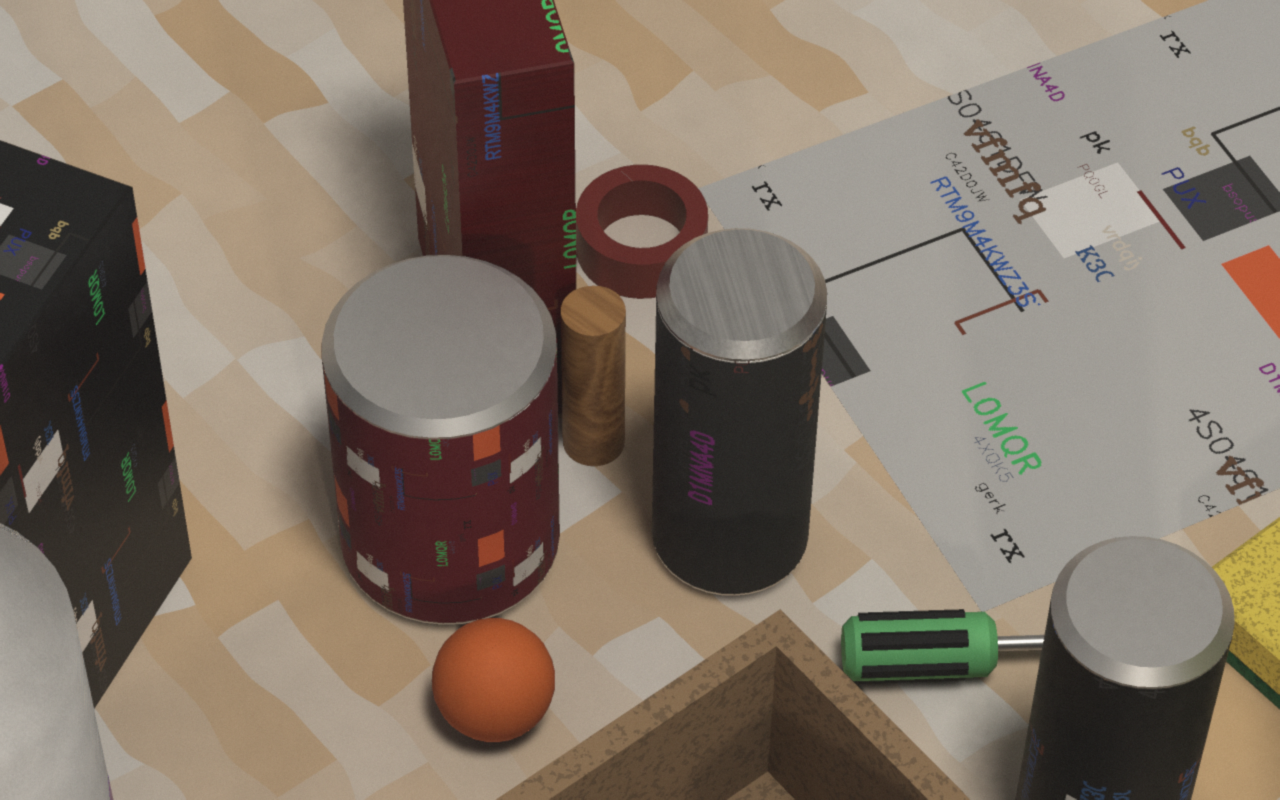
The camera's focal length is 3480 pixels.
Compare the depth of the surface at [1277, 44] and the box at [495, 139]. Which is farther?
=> The surface at [1277, 44]
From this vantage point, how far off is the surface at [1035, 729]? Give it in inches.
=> 41.2 in
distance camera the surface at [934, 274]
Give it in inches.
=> 49.4 in
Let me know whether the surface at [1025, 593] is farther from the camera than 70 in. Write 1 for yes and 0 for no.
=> 0
